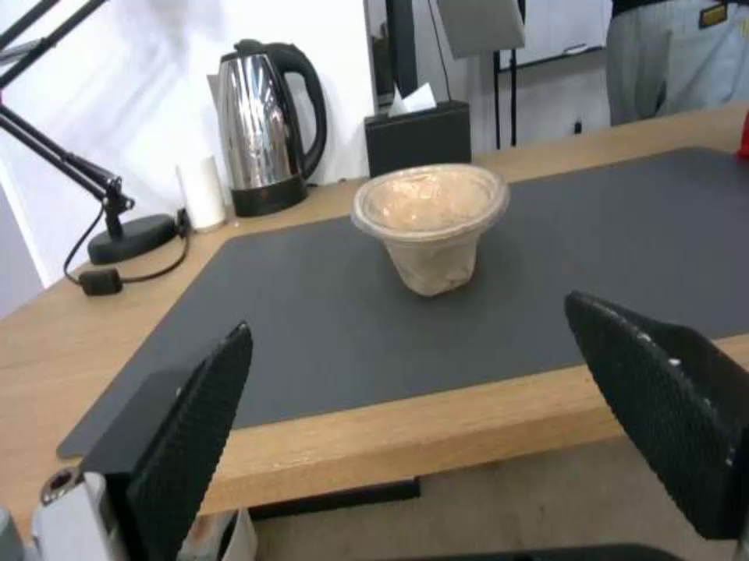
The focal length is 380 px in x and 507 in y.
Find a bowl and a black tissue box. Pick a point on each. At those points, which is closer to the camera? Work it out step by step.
Bowl: at (430, 213), depth ≈ 44.3 cm
Black tissue box: at (433, 135), depth ≈ 72.0 cm
Depths: 44.3 < 72.0
Closer to the camera: bowl
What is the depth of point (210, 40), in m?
0.769
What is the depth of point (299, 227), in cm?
62.0
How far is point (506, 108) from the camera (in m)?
2.903
